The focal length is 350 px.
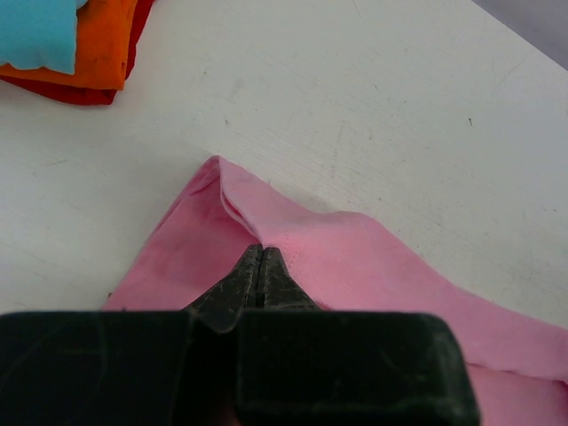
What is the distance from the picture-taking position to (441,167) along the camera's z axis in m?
0.37

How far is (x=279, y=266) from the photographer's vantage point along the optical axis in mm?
119

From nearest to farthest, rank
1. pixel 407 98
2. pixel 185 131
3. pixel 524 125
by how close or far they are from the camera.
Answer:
pixel 185 131 < pixel 407 98 < pixel 524 125

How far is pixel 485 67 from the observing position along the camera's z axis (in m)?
0.42

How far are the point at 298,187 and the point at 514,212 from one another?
0.26 meters

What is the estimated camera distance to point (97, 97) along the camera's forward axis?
264 millimetres

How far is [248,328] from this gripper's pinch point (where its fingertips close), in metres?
0.11

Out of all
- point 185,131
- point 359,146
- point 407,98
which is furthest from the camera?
point 407,98

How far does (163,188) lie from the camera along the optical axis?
279mm

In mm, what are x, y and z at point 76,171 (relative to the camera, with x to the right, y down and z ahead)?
(-152, -34, 262)

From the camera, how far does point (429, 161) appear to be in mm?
368

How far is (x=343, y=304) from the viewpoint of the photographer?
28.9cm

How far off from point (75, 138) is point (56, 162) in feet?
0.08

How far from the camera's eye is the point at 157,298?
256 mm

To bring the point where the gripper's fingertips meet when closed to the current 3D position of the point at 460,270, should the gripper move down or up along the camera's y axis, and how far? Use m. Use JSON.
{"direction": "down", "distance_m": 0.038}

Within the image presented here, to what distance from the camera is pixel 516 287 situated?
14.63 inches

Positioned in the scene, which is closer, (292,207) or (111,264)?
(111,264)

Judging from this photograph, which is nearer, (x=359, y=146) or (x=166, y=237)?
(x=166, y=237)

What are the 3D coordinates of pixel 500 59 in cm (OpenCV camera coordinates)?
(28.2, -19.8, 43.5)

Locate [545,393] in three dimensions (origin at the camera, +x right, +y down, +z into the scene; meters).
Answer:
(0.272, 0.180, 0.351)

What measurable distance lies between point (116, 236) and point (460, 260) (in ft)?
1.06

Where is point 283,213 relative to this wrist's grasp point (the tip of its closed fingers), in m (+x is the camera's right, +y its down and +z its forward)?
(0.011, -0.019, 0.139)

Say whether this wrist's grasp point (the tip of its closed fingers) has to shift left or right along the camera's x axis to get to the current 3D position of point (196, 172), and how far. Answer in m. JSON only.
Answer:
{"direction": "left", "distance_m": 0.061}

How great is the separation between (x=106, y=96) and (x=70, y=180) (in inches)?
2.75

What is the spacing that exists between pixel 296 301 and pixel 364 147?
0.28 meters

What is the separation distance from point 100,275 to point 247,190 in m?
0.13

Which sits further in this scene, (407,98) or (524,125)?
(524,125)
